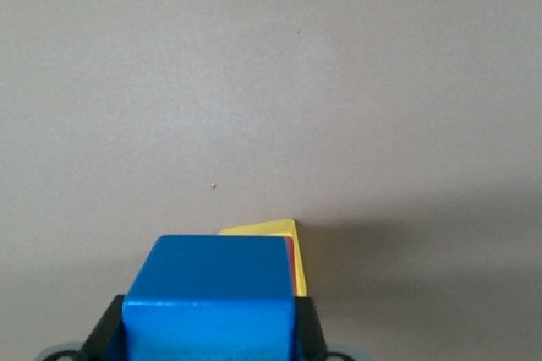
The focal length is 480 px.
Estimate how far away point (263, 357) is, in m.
0.135
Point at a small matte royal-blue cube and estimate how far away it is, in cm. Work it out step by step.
Pixel: (208, 308)
Edge pixels: (127, 339), (291, 339)
Span in the image = 291 − 127 = 164 px
True span ≈ 4.7 cm
Distance = focal length × true span / span in the image = 480 × 4.7 / 164 = 13.8 cm
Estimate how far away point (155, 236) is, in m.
0.320
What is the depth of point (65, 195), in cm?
32.8
